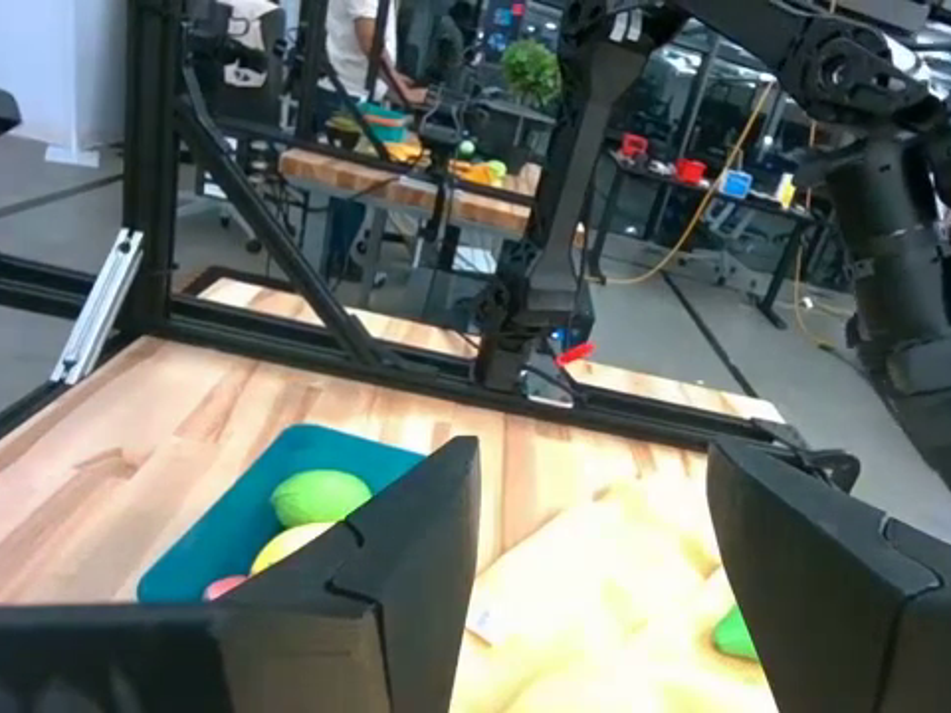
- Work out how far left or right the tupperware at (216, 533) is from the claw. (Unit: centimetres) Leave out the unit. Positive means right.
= -20.4
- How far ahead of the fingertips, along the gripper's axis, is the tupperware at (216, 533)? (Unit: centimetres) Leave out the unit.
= 21.5
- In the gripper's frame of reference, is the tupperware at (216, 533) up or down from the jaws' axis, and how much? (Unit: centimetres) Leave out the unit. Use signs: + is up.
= -17.2
